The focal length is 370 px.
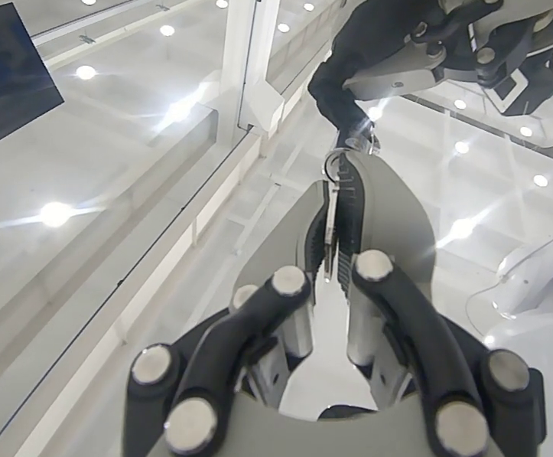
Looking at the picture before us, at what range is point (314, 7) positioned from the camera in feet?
20.668

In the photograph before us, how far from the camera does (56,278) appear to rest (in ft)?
12.782

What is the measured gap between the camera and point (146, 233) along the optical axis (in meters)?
4.433

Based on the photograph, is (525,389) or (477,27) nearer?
(525,389)

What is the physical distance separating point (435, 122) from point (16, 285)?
619.0cm

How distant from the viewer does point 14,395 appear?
350.3 cm

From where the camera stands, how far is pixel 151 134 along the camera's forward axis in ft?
14.533

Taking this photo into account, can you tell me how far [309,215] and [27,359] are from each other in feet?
14.465

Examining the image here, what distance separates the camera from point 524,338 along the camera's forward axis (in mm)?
370

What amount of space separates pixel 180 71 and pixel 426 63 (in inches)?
211.50

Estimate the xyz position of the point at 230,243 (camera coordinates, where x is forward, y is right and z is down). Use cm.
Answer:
(479.5, -55.2, 17.1)

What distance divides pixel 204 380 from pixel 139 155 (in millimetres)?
4587

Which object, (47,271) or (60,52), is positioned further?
(60,52)

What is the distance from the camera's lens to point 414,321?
78mm

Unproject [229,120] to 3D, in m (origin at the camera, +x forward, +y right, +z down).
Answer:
(5.087, -0.645, -1.518)

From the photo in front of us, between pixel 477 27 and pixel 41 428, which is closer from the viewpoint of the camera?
pixel 477 27

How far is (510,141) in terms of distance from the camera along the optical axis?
233.12 inches

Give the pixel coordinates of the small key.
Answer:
[333,174]
